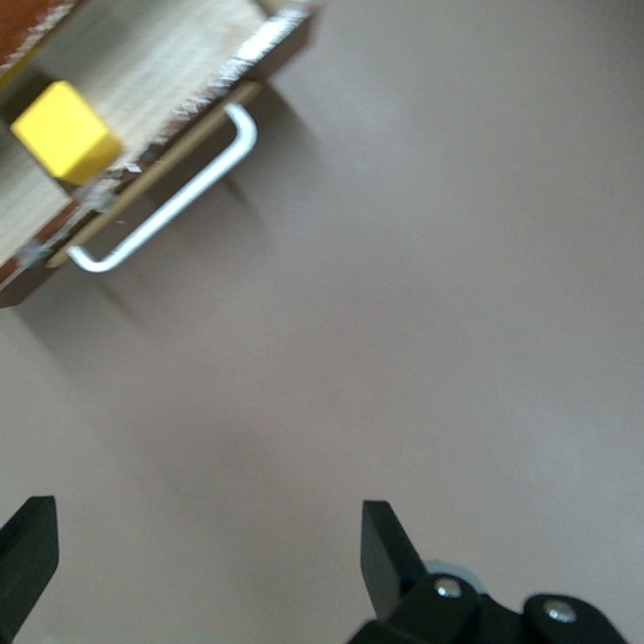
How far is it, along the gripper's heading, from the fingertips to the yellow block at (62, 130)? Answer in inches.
9 in forward.
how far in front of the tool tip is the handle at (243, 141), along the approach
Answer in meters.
Roughly 0.24 m.
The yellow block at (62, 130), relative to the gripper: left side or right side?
Left for the yellow block at (62, 130).
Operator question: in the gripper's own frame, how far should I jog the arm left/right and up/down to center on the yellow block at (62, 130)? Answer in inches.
You'd move 5 in left and 7 in up.
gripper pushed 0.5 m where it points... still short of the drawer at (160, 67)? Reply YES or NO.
NO
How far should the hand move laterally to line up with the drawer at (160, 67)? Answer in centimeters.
Should be 6 cm left.
